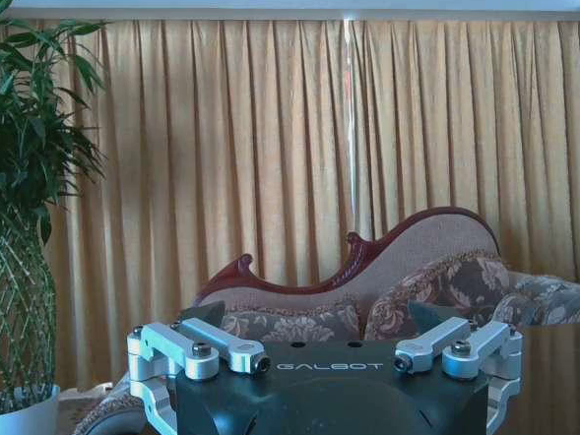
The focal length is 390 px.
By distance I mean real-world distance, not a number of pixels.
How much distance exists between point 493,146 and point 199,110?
6.614 ft

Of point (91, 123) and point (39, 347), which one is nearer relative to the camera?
point (39, 347)

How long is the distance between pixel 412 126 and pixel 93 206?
213.1 centimetres

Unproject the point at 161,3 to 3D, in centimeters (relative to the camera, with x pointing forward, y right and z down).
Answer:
(216.6, -71.9, -119.5)

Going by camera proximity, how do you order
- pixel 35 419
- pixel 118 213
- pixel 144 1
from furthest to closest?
pixel 118 213 > pixel 144 1 > pixel 35 419

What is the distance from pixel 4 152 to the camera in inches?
64.09

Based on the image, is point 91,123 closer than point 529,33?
Yes

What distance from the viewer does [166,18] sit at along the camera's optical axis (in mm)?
2433

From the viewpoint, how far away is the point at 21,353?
5.770 feet

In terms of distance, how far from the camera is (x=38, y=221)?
189.1cm

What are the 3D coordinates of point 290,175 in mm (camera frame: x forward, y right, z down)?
(2514, 7, -270)

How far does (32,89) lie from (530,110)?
9.973 ft

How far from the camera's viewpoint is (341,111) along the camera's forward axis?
100.19 inches

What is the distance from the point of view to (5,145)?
1.628 m

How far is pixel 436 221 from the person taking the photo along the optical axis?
2.030m

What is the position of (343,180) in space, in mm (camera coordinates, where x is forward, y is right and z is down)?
(2535, 348, -241)

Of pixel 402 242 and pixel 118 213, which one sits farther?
pixel 118 213

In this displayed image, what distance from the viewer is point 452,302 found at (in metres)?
1.739

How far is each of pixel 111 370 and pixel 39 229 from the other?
40.43 inches

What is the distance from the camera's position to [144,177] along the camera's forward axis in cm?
243.7

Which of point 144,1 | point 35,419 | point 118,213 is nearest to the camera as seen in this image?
point 35,419

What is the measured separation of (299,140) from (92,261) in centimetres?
150.2

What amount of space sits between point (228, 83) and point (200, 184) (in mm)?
675
